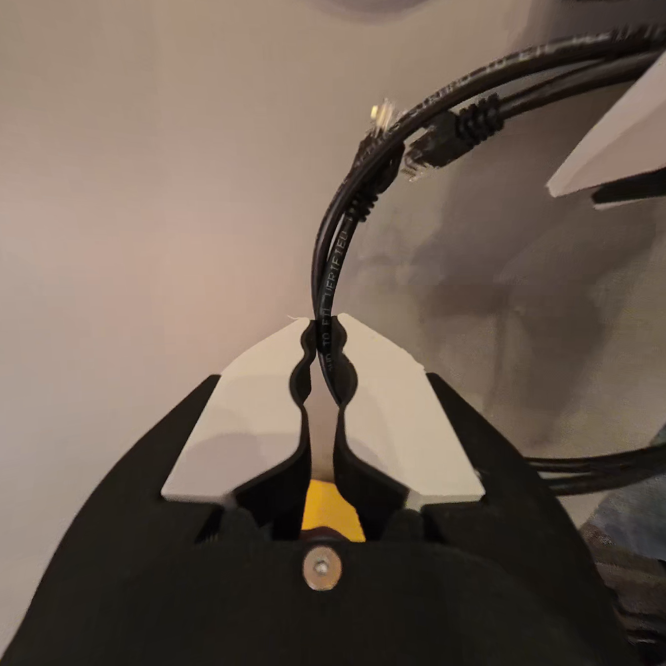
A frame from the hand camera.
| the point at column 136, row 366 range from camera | 23.8 cm |
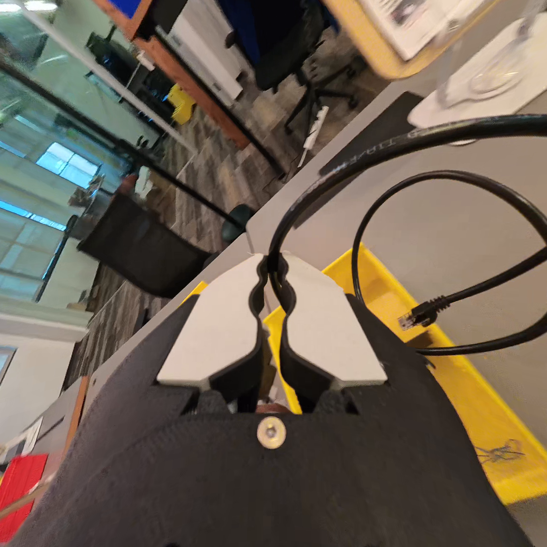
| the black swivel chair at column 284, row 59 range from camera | 146.6 cm |
